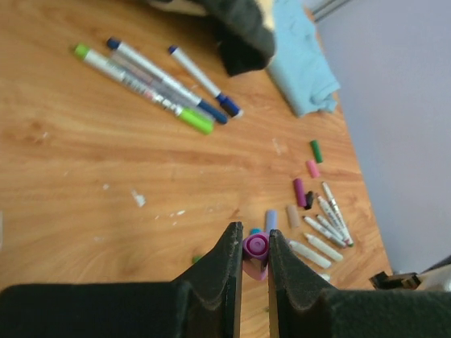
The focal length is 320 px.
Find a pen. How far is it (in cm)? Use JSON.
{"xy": [90, 56], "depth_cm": 24.4}
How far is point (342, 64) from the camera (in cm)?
84.1
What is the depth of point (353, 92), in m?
0.826
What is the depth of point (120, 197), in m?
0.241
